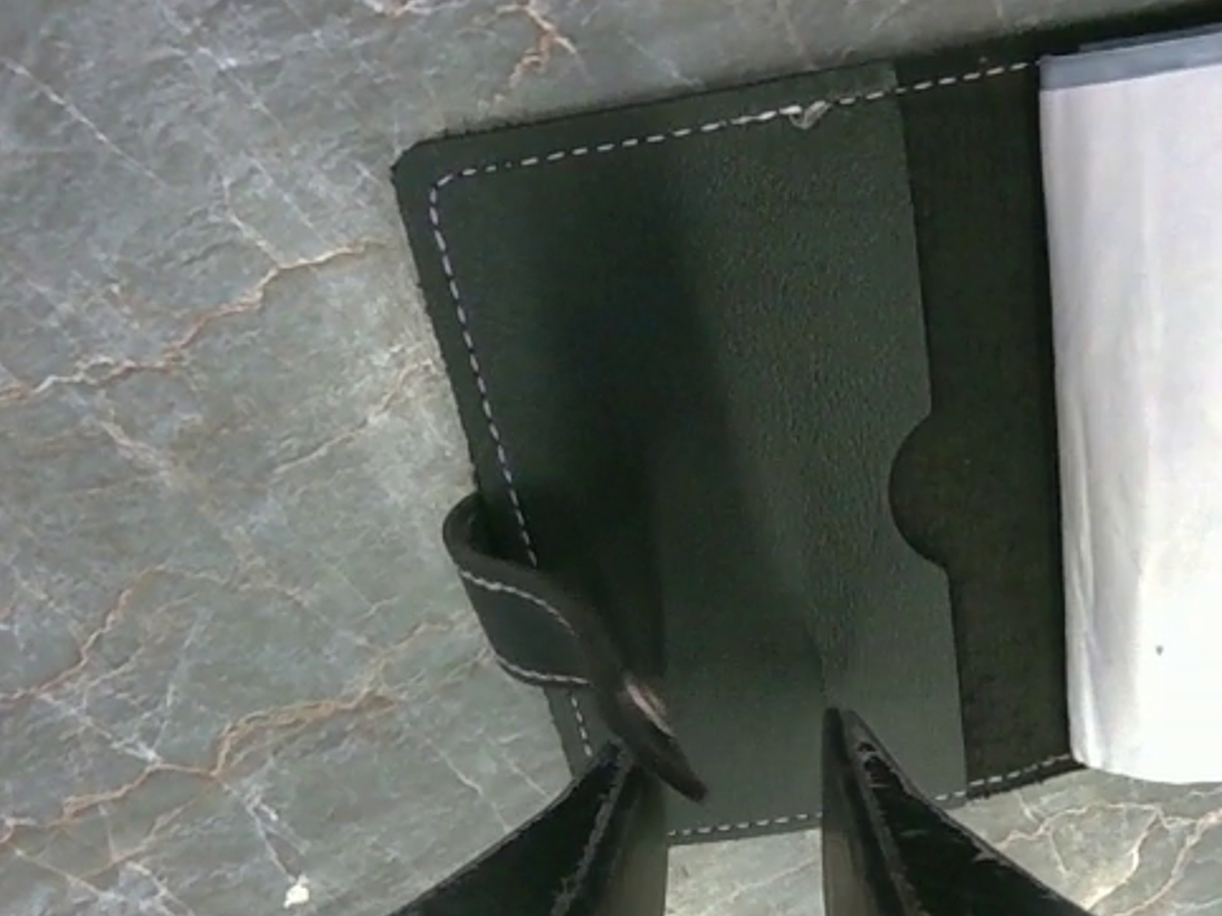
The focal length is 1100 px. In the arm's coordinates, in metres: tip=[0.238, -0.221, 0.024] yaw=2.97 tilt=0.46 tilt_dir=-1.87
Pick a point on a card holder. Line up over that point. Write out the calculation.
Card holder: pixel (755, 421)
Spot straight below the gripper: (737, 695)
Gap right in the image ≈ 0.003 m
Gap up in the image ≈ 0.041 m
Image right, in the arm's axes = (cos(yaw), sin(yaw)) = (cos(2.97), sin(2.97)) = (-0.985, 0.171)
Image up, in the arm's axes = (-sin(yaw), cos(yaw)) = (-0.171, -0.985)
Move = gap right × image right + gap up × image up = 0.003 × (-0.985, 0.171) + 0.041 × (-0.171, -0.985) = (-0.010, -0.040) m
Target = tip + move = (0.238, -0.221) + (-0.010, -0.040) = (0.228, -0.261) m
Distance to move = √((-0.010)² + (-0.040)²) = 0.041 m
Already lined up (within 0.02 m)? 0.041 ≥ 0.02, so no
